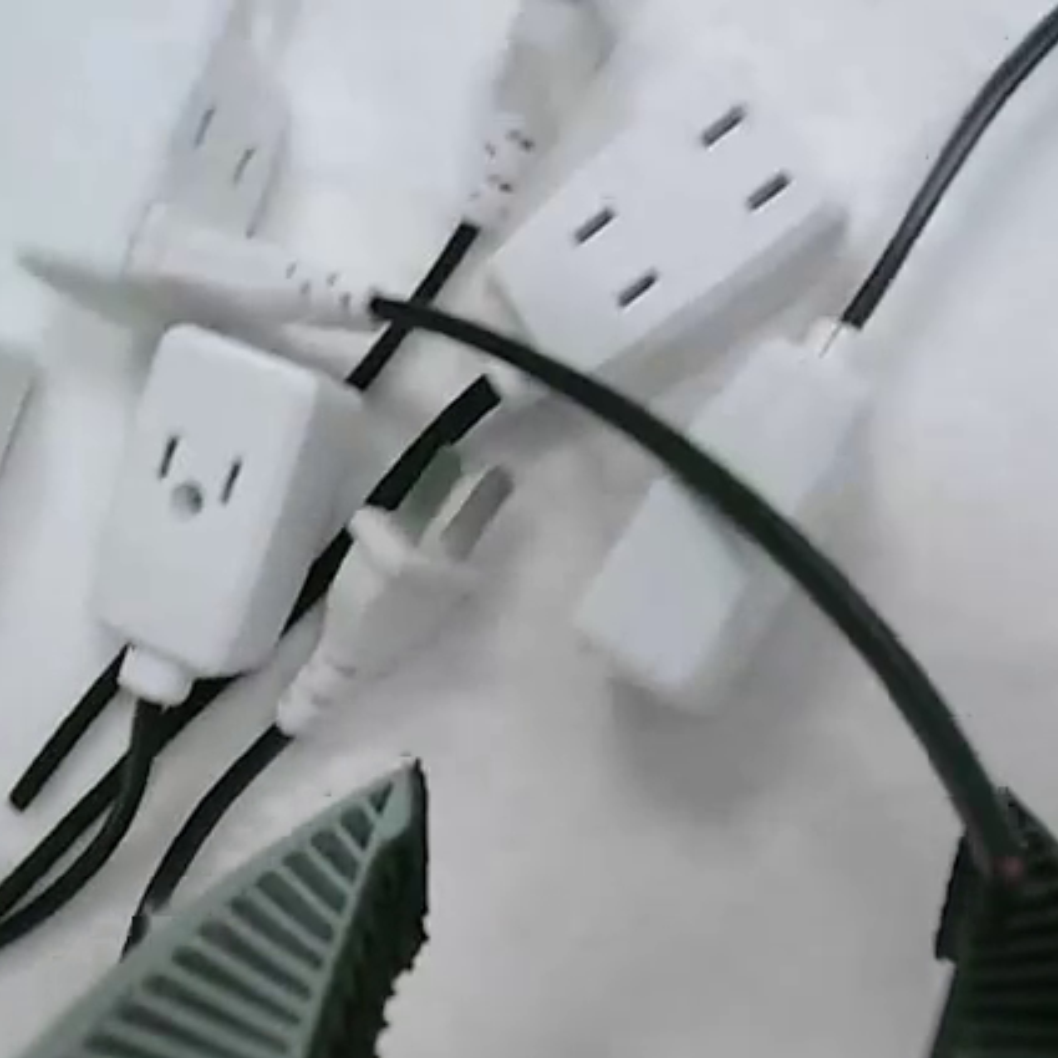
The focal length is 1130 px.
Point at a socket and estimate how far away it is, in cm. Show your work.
Pixel: (205, 486)
Edges: (184, 672), (273, 356)
Size in pixels = √((273 - 184)² + (672 - 356)²) = 328 px
Physical size ≈ 4.7 cm
Distance = focal length · physical size / size in pixels = 1130 · 4.7 / 328 = 16.2 cm
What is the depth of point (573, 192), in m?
0.148
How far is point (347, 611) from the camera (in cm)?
16.0
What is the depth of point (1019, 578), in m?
0.150
